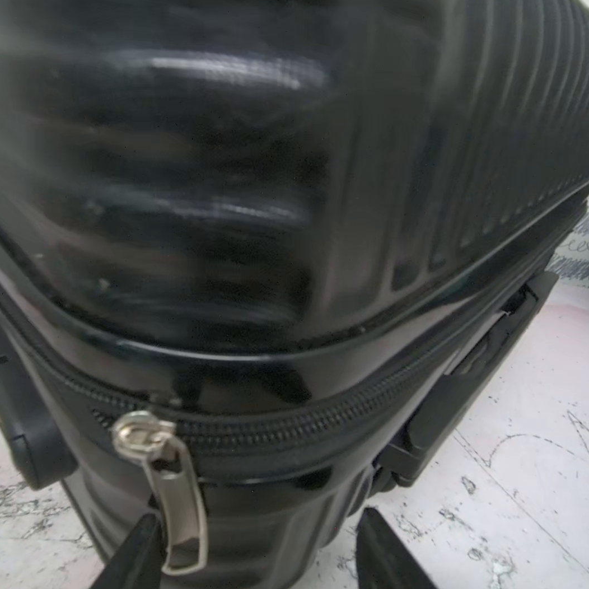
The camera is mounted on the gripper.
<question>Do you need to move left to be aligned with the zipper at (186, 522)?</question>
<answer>yes</answer>
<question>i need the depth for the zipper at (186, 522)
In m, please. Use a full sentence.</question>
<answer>The zipper at (186, 522) is at a depth of 0.088 metres.</answer>
